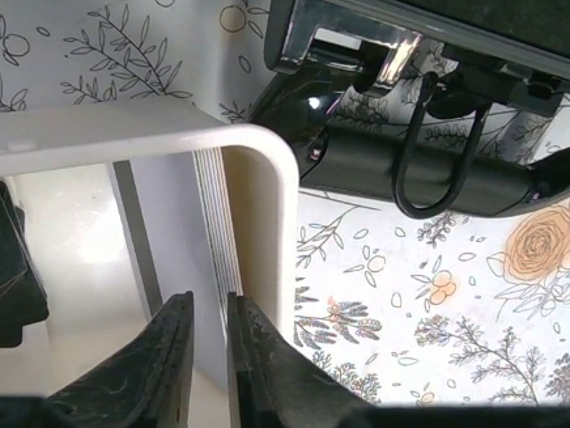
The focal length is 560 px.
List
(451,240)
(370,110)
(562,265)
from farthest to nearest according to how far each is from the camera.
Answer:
(562,265) → (451,240) → (370,110)

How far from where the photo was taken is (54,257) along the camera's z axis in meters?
0.180

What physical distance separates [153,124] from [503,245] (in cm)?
18.7

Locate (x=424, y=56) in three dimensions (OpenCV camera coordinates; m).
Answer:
(0.048, -0.054, 0.204)

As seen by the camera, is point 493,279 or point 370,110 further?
point 493,279

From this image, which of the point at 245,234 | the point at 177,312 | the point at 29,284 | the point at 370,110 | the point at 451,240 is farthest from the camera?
the point at 451,240

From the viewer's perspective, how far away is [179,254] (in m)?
0.172

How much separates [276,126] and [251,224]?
0.033m

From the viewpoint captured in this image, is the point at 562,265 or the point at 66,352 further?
the point at 562,265

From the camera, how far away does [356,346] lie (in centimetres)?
25.5

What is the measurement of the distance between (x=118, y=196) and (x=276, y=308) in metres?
0.070

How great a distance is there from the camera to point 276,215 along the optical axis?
13.7 cm

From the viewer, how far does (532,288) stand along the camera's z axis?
0.282 metres

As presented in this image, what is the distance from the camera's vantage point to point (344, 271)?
0.769ft

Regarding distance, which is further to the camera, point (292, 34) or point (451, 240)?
point (451, 240)

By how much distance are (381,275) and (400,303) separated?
0.020 m

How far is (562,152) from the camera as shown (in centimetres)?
21.6

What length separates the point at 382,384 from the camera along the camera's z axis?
0.272 metres

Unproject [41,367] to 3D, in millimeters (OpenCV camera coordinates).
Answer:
(-84, 53, 183)

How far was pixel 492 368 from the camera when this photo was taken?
0.298 m

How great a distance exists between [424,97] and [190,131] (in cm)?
9.0

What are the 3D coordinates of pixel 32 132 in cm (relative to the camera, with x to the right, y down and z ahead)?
(-6.2, -2.0, 13.3)

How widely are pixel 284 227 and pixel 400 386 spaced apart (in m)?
0.171
